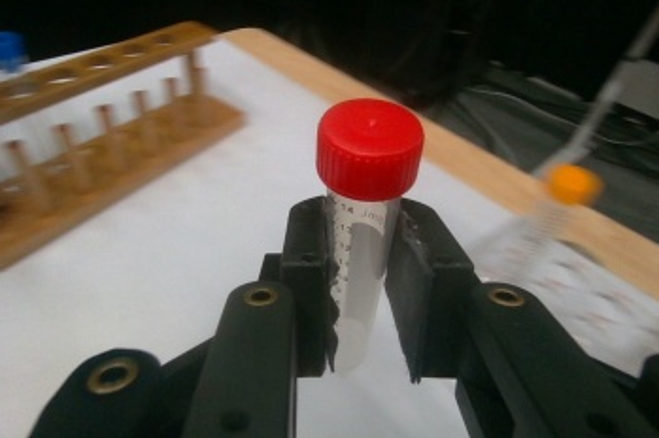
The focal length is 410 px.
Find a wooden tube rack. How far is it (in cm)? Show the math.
Location: (12, 216)
Edges: (56, 65), (106, 206)
Size in pixels = sqrt((106 - 56)^2 + (206 - 65)^2) = 150 px
True size: about 10.7 cm
Depth = focal length * true size / size in pixels = 410 * 10.7 / 150 = 29.2 cm
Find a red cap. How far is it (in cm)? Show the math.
Location: (371, 140)
Edges: (318, 150), (422, 150)
Size in pixels = 422 - 318 = 104 px
True size: about 1.7 cm
Depth = focal length * true size / size in pixels = 410 * 1.7 / 104 = 6.7 cm
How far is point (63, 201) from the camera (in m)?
0.299
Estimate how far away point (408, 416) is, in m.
0.227
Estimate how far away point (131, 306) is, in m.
0.260
